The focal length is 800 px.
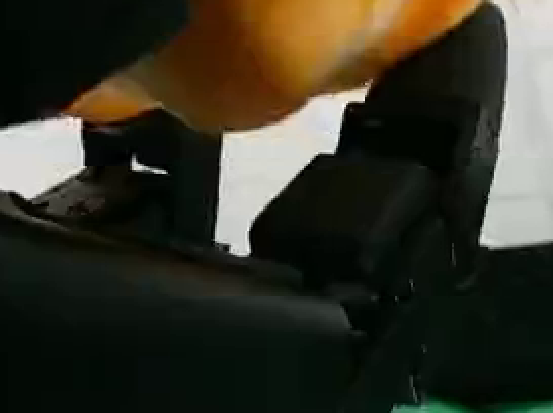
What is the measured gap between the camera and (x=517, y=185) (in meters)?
0.372

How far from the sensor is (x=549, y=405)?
0.667 meters

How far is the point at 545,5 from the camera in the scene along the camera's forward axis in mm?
214

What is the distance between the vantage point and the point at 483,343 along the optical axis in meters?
0.638
